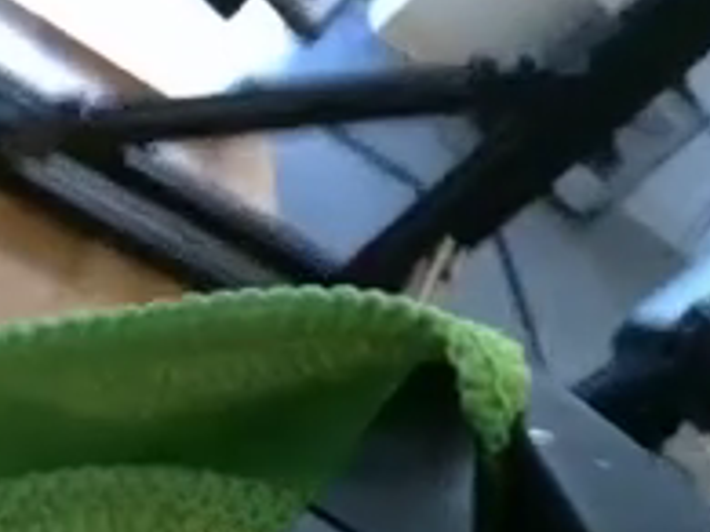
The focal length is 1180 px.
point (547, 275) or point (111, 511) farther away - point (547, 275)
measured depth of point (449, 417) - 9.0 cm
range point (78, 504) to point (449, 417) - 4.7 cm
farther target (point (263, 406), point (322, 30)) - point (322, 30)
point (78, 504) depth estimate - 11.9 cm
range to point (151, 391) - 11.9 cm
